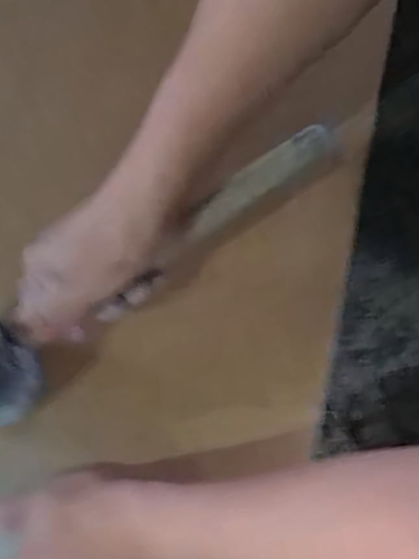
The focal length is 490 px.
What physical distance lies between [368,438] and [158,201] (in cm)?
28.6

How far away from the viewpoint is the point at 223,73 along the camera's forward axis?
289 millimetres

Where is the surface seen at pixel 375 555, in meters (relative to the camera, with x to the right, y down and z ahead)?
(0.072, 0.121, 0.210)

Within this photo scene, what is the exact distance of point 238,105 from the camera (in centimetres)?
29.9

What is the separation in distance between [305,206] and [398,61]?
204mm

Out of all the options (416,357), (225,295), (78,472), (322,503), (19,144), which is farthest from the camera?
(19,144)

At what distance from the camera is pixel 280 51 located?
0.957 ft

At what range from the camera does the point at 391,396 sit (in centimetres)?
45.1

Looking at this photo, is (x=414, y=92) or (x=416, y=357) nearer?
(x=416, y=357)

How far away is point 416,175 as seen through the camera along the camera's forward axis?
534mm

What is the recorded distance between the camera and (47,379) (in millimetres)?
363

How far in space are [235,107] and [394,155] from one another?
28.5 centimetres

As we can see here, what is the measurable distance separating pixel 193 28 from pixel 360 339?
298 millimetres

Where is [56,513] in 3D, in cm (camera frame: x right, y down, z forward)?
(-10.5, 16.0, 31.1)

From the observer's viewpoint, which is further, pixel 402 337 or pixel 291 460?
pixel 402 337

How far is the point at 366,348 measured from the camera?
46.0 centimetres

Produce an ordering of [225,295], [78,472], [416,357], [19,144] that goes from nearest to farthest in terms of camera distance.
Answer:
[78,472]
[225,295]
[416,357]
[19,144]

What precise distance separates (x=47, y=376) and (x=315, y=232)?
25.9cm

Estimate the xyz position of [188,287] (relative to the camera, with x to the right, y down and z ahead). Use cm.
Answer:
(-1.8, 0.8, 40.4)

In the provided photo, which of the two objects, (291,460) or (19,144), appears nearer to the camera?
(291,460)

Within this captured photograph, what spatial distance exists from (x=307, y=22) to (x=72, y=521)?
33.0 cm

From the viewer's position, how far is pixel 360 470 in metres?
0.247

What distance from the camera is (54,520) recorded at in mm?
308
